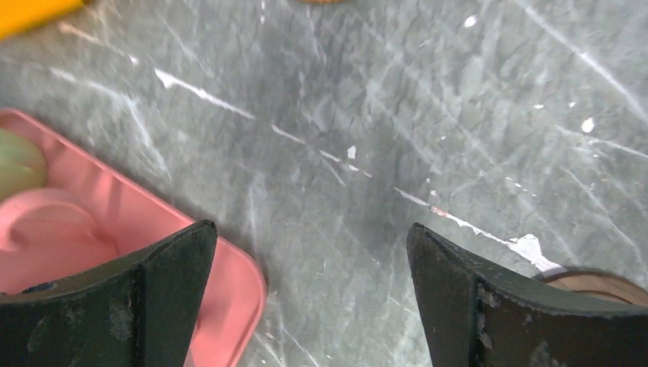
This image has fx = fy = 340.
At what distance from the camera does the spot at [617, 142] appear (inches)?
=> About 7.7 in
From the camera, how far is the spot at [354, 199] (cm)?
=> About 23.2 cm
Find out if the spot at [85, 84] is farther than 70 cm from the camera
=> No
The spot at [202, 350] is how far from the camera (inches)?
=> About 10.0 in
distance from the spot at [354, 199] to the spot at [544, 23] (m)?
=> About 0.160 m
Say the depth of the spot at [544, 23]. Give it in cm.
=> About 20.6 cm
